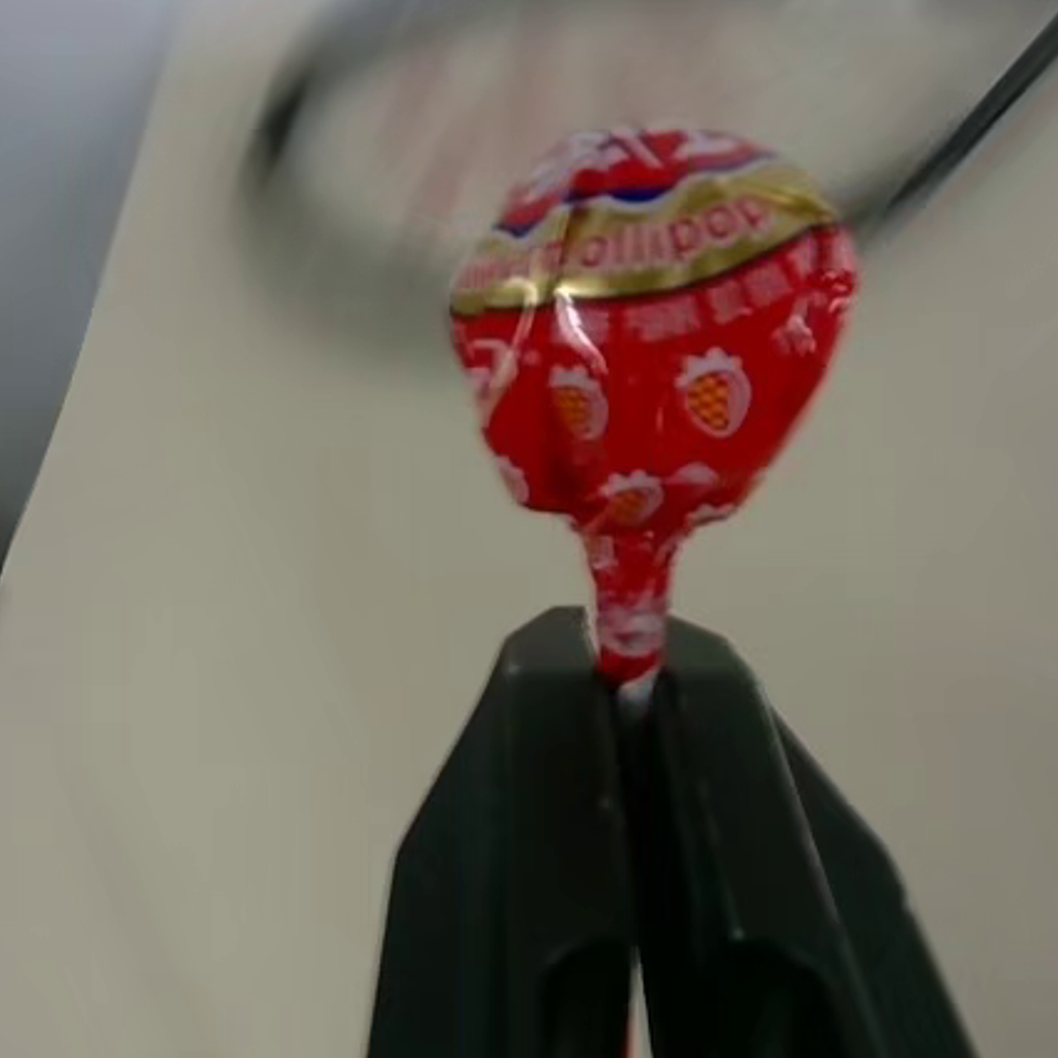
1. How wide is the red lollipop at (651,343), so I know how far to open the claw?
3 centimeters
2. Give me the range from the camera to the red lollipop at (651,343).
7 centimeters
